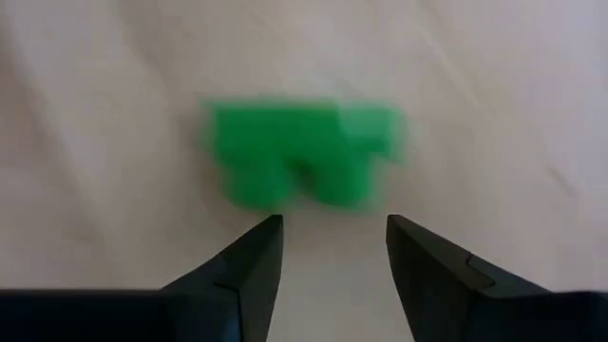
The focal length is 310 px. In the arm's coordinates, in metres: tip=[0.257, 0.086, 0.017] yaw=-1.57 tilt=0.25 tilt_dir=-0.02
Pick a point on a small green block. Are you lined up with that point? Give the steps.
Small green block: pixel (302, 153)
Where the gripper would land: (329, 209)
Gap right in the picture ≈ -0.012 m
Gap up in the picture ≈ 0.026 m
Picture right, in the arm's axes = (cos(yaw), sin(yaw)) = (cos(-1.57), sin(-1.57)) = (0.001, -1.000)
Picture up, in the arm's axes = (-sin(yaw), cos(yaw)) = (1.000, 0.001)
Move = gap right * picture right + gap up * picture up = -0.012 * (0.001, -1.000) + 0.026 * (1.000, 0.001) = (0.026, 0.012) m
New position = tip + move = (0.257, 0.086) + (0.026, 0.012) = (0.283, 0.098) m
Distance to move = sqrt(0.026^2 + 0.012^2) = 0.029 m
Lined up (within 0.02 m)? 0.029 >= 0.02, so no
